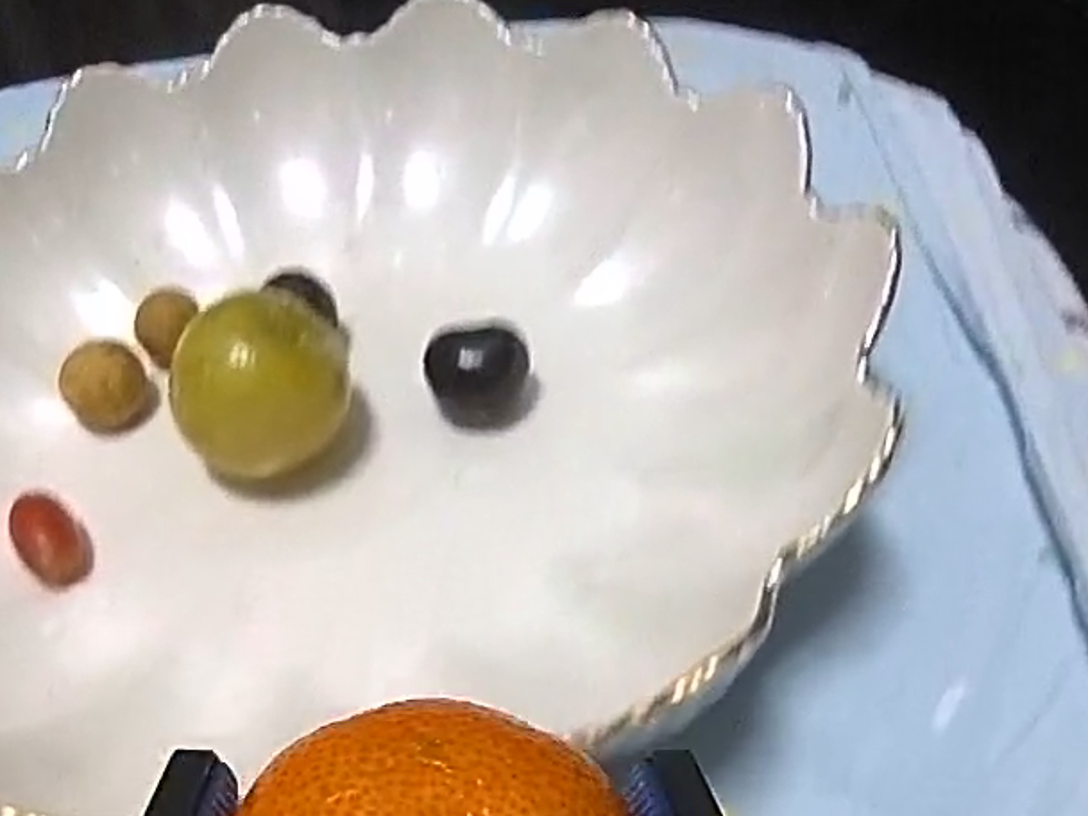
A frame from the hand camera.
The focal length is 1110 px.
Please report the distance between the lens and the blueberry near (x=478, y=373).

28.8 cm

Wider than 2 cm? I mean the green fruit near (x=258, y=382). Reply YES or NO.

YES

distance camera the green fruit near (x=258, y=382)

27.0 cm

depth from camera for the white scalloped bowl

26.6 cm

